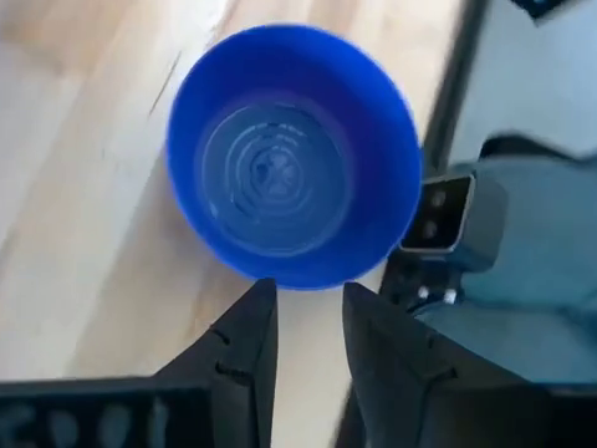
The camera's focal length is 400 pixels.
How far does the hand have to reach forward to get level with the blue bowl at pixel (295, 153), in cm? 12.5 centimetres
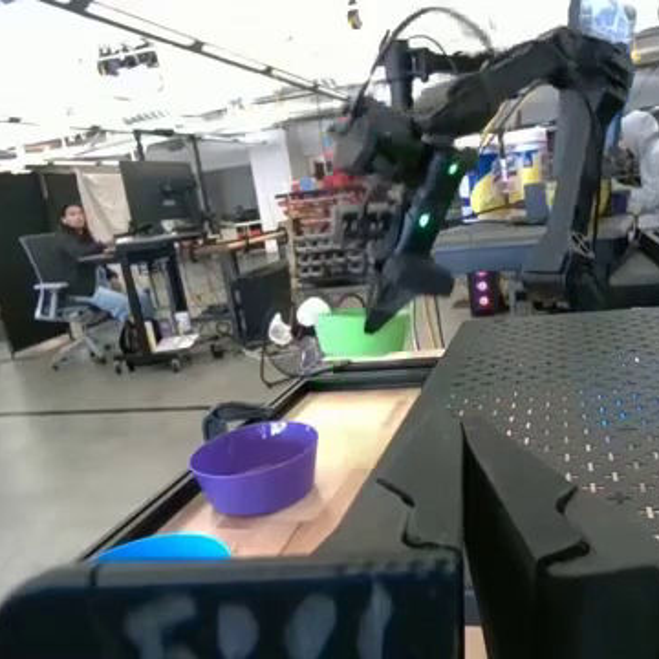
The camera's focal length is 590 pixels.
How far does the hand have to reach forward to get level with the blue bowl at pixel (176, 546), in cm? 22.8 centimetres
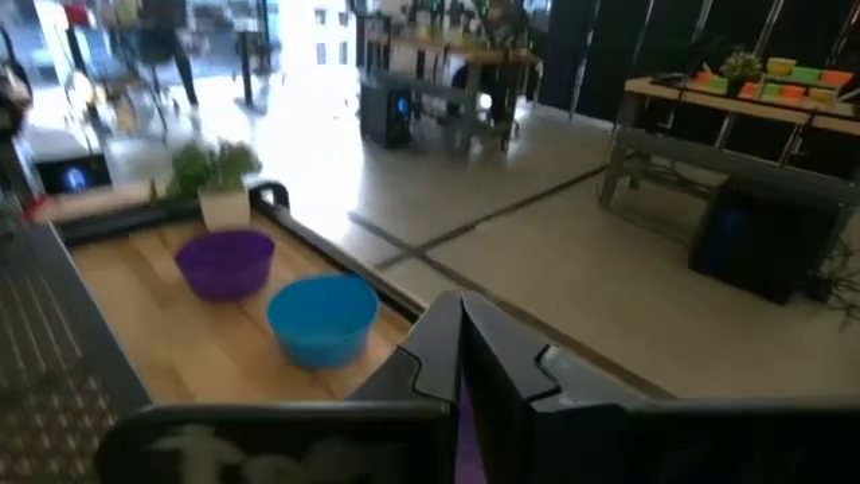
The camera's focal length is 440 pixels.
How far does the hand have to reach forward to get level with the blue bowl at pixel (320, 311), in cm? 35.3 centimetres
